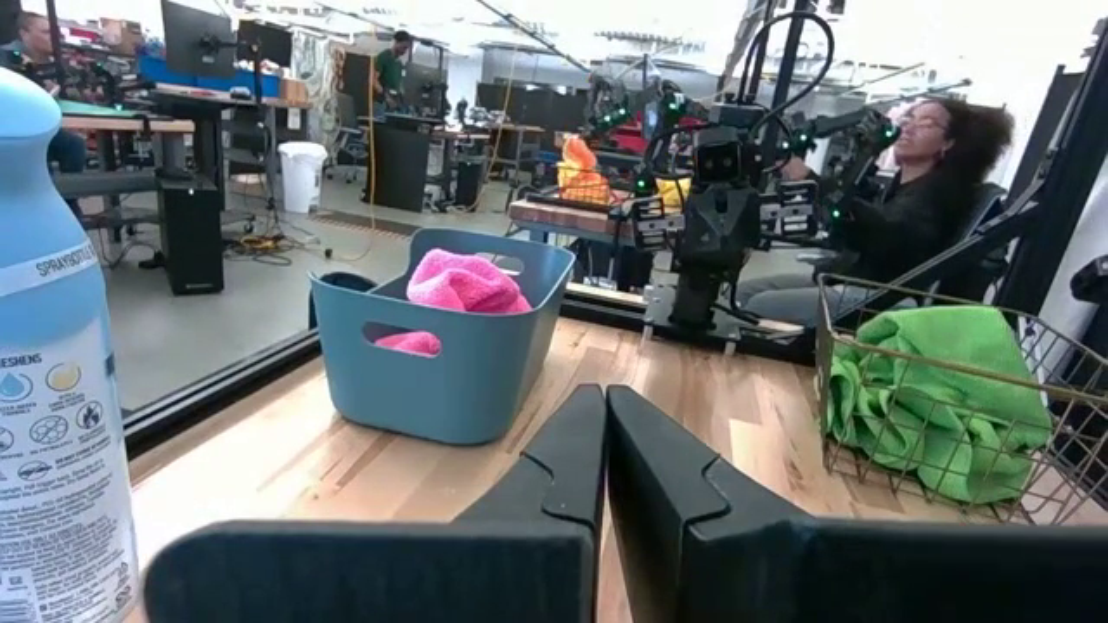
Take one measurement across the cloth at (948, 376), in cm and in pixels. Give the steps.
Physical size ≈ 16.4 cm
Endpoints: (904, 470), (983, 306)
Apparent size = √((983 - 904)² + (470 - 306)²) = 182 px
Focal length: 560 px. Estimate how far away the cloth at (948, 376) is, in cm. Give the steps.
Distance from the camera = focal length · physical size / apparent size = 560 · 16.4 / 182 = 50.5 cm
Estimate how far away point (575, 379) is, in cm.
60.4
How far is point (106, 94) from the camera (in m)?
3.35
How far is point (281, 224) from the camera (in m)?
4.91
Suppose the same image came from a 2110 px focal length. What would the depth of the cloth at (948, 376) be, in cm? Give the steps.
Distance from the camera = focal length · physical size / apparent size = 2110 · 16.4 / 182 = 190.1 cm
